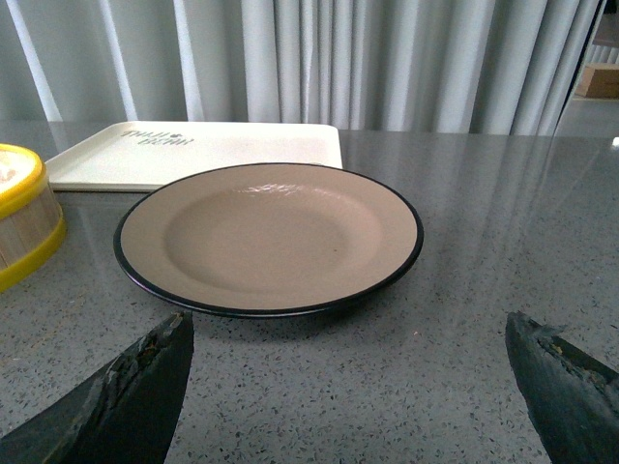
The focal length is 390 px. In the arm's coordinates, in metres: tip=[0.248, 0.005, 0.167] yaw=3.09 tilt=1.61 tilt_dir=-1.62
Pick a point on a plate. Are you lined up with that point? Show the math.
Plate: pixel (266, 238)
Where the gripper would land if lowered vertically: below the picture
Gap right in the picture ≈ -0.048 m
Gap up in the picture ≈ 0.209 m
Picture right, in the arm's axes = (cos(yaw), sin(yaw)) = (cos(3.09), sin(3.09)) = (-0.999, 0.052)
Picture up, in the arm's axes = (-sin(yaw), cos(yaw)) = (-0.052, -0.999)
Move = gap right × picture right + gap up × picture up = -0.048 × (-0.999, 0.052) + 0.209 × (-0.052, -0.999) = (0.037, -0.211) m
Goal = tip + move = (0.248, 0.005) + (0.037, -0.211) = (0.285, -0.206) m
Distance to move = √(0.037² + (-0.211)²) = 0.214 m
Lined up (within 0.02 m)? 0.214 ≥ 0.02, so no
